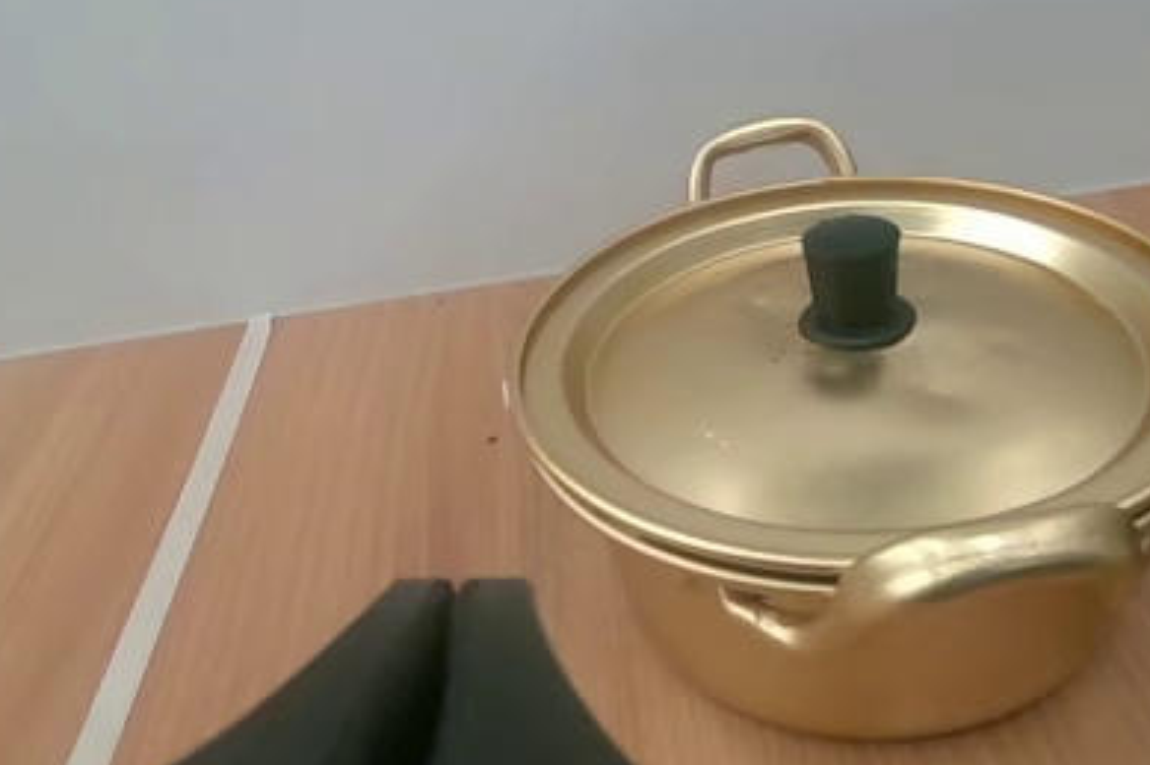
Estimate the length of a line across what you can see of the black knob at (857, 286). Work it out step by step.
Physical size ≈ 3.2 cm
Endpoints: (857, 217), (857, 350)
Apparent size = 350 - 217 = 133 px
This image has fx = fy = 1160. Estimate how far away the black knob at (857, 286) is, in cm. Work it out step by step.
Depth = focal length · physical size / apparent size = 1160 · 3.2 / 133 = 27.9 cm
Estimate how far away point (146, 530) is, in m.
0.39
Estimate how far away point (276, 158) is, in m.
0.47
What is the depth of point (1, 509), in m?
0.41
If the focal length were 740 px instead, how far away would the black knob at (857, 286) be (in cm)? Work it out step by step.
Depth = focal length · physical size / apparent size = 740 · 3.2 / 133 = 17.8 cm
